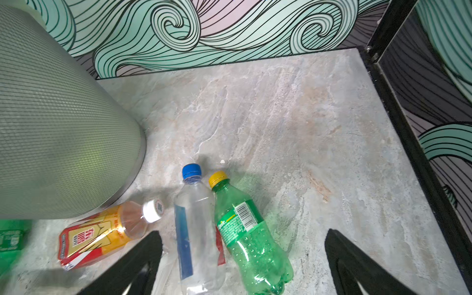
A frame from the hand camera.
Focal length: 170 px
Tap the green bottle at 263,261 on its left side, camera view. Does the green bottle at 263,261 end up closer or farther, relative to the blue cap at 190,170?
Answer:
farther
If you packed items into a bag while scanning the picture left to right, would the blue cap at 190,170 go in after the green bottle at 263,261?
Answer:
no
